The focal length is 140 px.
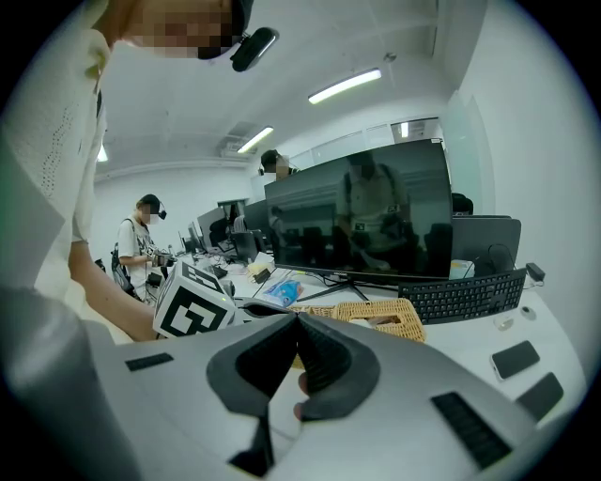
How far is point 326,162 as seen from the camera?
400 mm

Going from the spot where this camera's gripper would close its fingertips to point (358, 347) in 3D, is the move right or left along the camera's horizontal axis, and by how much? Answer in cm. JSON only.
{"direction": "right", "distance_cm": 3.3}

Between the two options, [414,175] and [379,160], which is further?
[379,160]

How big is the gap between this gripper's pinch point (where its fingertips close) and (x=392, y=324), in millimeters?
248

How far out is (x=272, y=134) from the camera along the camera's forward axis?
124.91 inches

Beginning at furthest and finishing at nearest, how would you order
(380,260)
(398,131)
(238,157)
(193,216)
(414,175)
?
(238,157) > (193,216) > (398,131) > (380,260) > (414,175)

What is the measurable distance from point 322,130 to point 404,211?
3189mm

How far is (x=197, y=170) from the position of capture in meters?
3.22

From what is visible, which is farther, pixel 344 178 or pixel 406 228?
pixel 344 178

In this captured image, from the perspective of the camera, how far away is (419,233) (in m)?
0.29

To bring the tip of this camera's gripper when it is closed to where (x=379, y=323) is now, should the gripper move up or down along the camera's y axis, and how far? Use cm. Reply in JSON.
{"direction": "down", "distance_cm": 12.6}

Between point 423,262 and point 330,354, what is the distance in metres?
0.38

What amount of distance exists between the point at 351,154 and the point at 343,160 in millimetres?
29

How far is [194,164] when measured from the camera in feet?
9.77

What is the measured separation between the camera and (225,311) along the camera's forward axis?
119 millimetres

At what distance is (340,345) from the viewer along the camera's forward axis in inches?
2.23

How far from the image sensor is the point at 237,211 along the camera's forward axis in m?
4.25

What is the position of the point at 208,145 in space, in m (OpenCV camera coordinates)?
(-2.567, -2.689, 3.059)

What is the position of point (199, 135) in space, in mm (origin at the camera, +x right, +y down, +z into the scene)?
(-2471, -2603, 2536)

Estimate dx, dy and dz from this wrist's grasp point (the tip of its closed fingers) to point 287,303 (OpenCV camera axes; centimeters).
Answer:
(-4.0, 17.5, 38.9)

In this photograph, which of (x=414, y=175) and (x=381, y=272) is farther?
(x=381, y=272)

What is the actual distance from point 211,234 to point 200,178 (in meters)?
3.56

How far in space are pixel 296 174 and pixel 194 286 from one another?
0.46 m

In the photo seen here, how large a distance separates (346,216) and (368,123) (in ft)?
9.43

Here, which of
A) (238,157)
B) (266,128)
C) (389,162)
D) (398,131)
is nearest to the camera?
(389,162)

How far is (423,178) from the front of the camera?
0.853 feet

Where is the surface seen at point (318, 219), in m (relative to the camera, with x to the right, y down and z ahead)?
(0.059, -0.073, 0.453)
